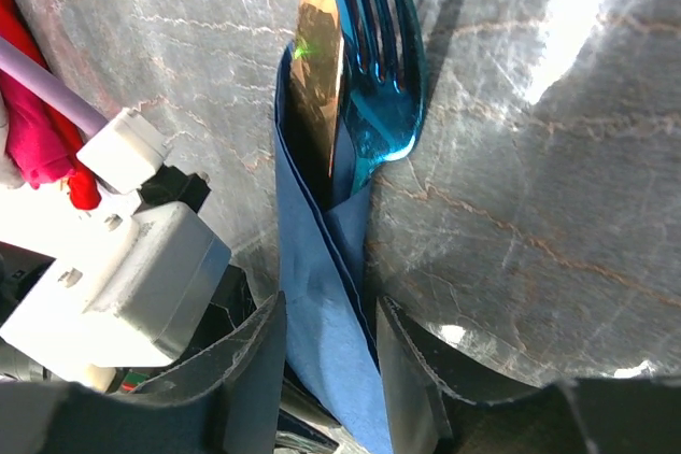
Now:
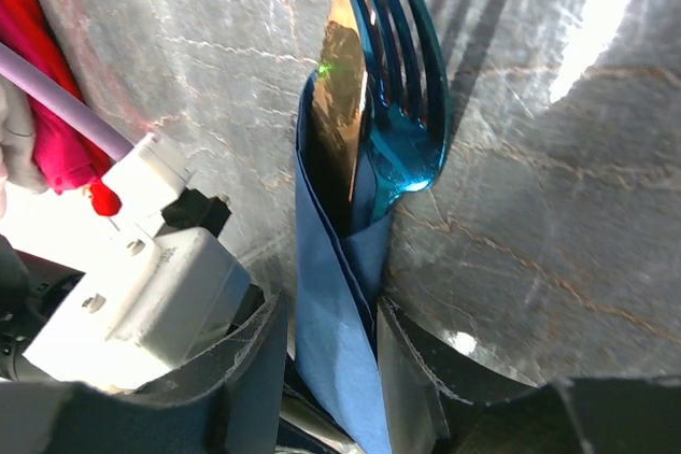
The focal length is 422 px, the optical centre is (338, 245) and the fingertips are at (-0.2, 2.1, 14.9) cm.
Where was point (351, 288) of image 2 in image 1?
[335, 260]
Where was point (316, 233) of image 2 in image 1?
[298, 209]
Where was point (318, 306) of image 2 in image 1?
[302, 283]
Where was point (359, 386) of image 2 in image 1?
[345, 364]
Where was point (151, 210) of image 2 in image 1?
[128, 188]
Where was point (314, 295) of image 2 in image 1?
[297, 272]
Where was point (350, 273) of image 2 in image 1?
[333, 246]
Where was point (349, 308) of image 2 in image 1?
[332, 282]
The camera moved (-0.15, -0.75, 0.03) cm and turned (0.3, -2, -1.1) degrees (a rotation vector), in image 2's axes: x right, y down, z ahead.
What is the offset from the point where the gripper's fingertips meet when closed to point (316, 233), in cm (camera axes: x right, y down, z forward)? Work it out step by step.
Same point in image 1: (298, 209)
Lens distortion: small
Without the rotation = (298, 209) rotated by (-0.3, 2, 1.1) degrees = (314, 211)
Parallax in y = 211 - 233 = -22 px
Pixels from centre = 211 - 245 = -34 px
Depth = (focal length * move down - pixels from centre * move ahead) / parallax = (422 * (-0.75) - (-34) * 0.03) / (-22) = (-316.5 - (-1.02)) / (-22) = -315.48 / (-22) = 14.3 cm
Right of the camera = (x - centre x) * depth / focal length = (316 - 338) * 14.3 / 422 = -0.7 cm
Down from the camera = (y - centre y) * depth / focal length = (233 - 245) * 14.3 / 422 = -0.4 cm
Offset = (right, down, depth) - fingertips = (-0.7, -0.4, 14.3) - (-0.2, 2.1, 14.9) = (-0.5, -2.5, -0.6) cm
Would closing now pinch that exact spot? no
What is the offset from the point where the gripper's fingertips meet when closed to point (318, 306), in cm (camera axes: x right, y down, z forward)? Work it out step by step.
Same point in image 1: (302, 283)
Lens distortion: small
Without the rotation = (302, 283) rotated by (-0.3, 2, 1.1) degrees = (316, 285)
Parallax in y = 285 - 306 = -21 px
Pixels from centre = 285 - 245 = 40 px
Depth = (focal length * move down - pixels from centre * move ahead) / parallax = (422 * (-0.75) - 40 * 0.03) / (-21) = (-316.5 - 1.2) / (-21) = -317.7 / (-21) = 15.1 cm
Right of the camera = (x - centre x) * depth / focal length = (318 - 338) * 15.1 / 422 = -0.7 cm
Down from the camera = (y - centre y) * depth / focal length = (306 - 245) * 15.1 / 422 = 2.2 cm
Offset = (right, down, depth) - fingertips = (-0.7, 2.2, 15.1) - (-0.2, 2.1, 14.9) = (-0.5, 0.1, 0.2) cm
Would closing now pinch that exact spot? yes
